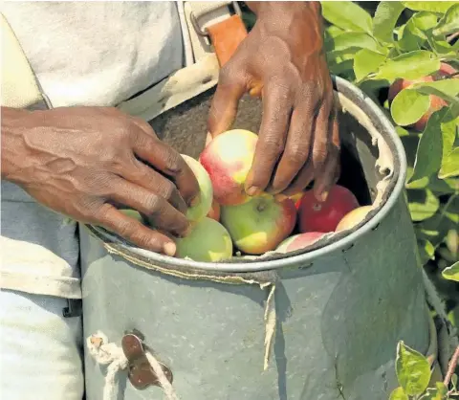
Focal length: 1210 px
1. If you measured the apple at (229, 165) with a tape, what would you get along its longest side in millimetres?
73
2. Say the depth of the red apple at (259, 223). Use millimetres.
1183
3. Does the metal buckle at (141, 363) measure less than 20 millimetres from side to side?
no
